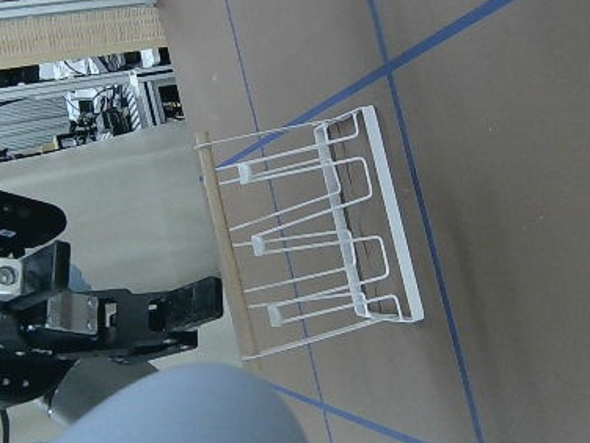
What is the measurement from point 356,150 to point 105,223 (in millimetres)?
1222

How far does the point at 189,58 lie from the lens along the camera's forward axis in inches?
52.11

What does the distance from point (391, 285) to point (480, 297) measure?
158 millimetres

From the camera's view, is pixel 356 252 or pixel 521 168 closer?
pixel 521 168

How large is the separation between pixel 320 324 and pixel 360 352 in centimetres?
11.0

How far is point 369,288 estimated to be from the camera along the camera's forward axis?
852 mm

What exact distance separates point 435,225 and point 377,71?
16.6 centimetres

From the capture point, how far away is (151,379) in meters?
0.19

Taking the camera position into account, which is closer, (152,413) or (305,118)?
(152,413)

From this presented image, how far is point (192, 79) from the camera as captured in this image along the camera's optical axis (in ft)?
4.41

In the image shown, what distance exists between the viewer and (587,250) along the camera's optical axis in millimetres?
520

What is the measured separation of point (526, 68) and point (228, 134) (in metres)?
0.74

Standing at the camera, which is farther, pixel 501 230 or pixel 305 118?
pixel 305 118

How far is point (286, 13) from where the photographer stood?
892mm

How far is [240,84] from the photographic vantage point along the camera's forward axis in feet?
3.62

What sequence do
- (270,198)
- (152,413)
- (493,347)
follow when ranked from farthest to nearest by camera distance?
(270,198)
(493,347)
(152,413)

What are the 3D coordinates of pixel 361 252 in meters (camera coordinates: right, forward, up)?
(0.078, 0.852, -0.035)

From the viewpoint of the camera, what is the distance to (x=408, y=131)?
697mm

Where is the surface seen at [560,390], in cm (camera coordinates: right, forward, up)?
(20.9, 58.3, -13.3)

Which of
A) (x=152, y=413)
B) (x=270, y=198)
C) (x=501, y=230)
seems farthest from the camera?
(x=270, y=198)

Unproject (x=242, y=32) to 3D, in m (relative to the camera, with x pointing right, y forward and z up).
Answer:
(-0.077, 1.047, 0.277)

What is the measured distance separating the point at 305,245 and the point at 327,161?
164 millimetres

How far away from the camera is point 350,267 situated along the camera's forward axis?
0.88 metres
